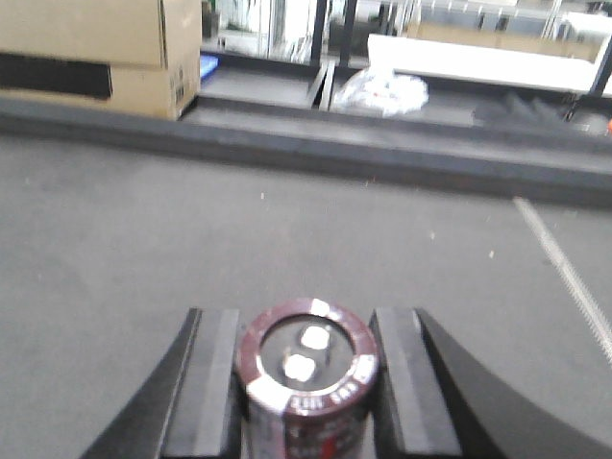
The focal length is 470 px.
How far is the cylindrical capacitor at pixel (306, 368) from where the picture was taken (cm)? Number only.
9.6

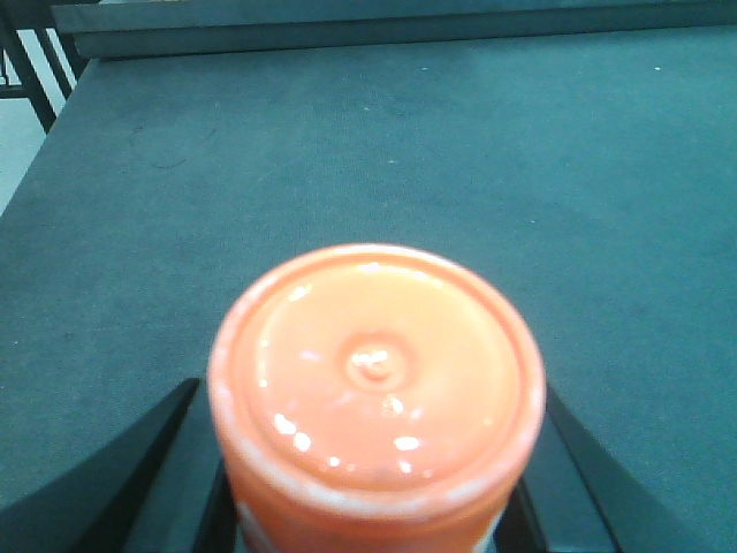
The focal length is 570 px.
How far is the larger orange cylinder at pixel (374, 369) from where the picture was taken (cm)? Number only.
8.3

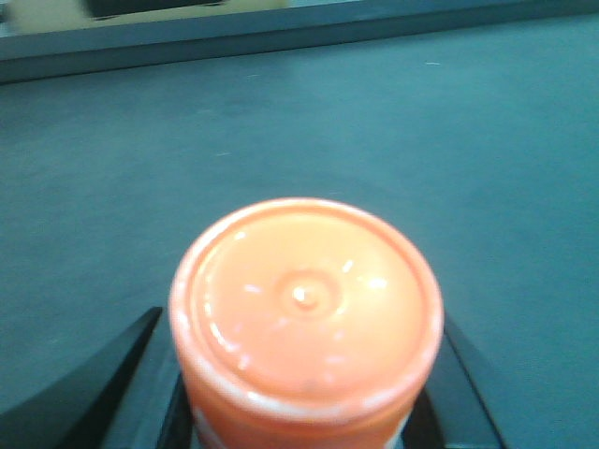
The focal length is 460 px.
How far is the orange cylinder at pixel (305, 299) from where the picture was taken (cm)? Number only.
8.4

